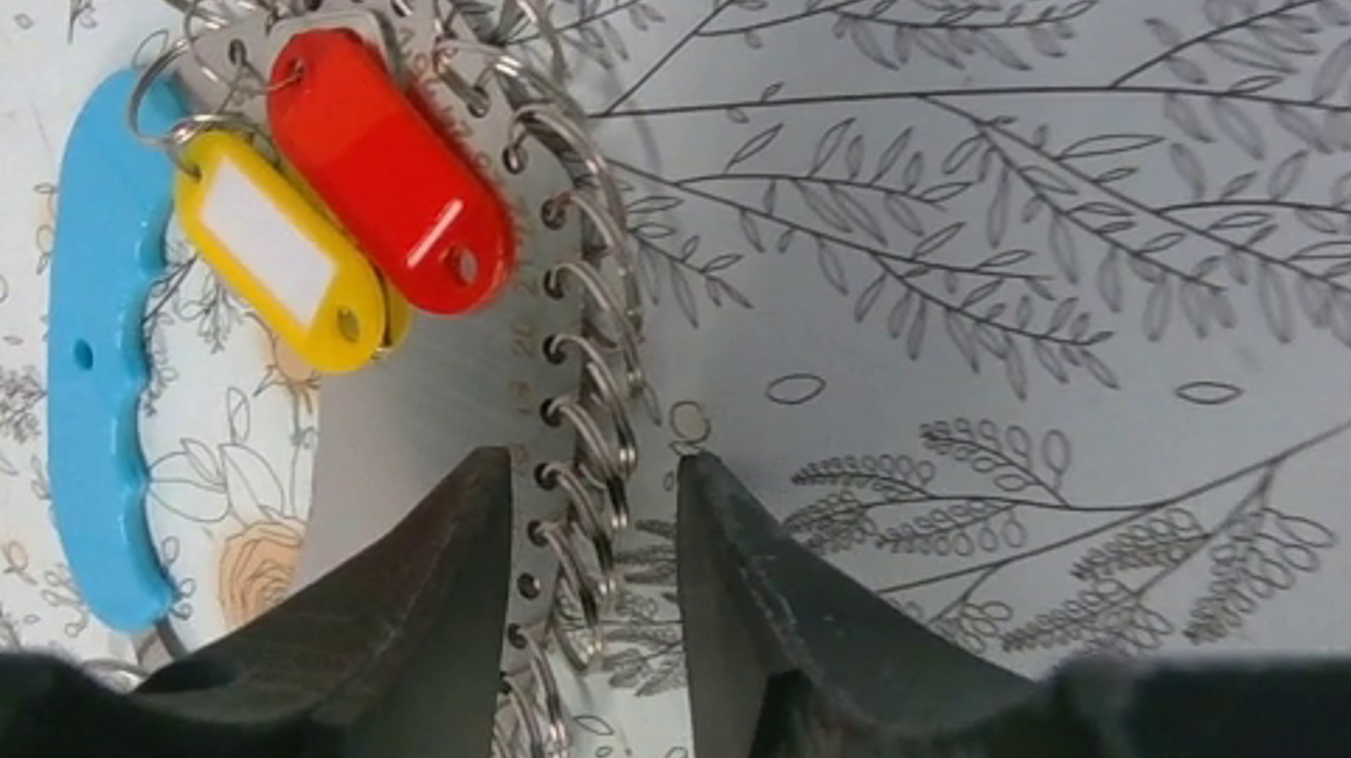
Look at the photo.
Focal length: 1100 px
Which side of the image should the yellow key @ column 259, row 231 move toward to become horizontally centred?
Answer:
right
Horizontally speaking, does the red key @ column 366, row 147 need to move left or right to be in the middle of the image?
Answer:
right
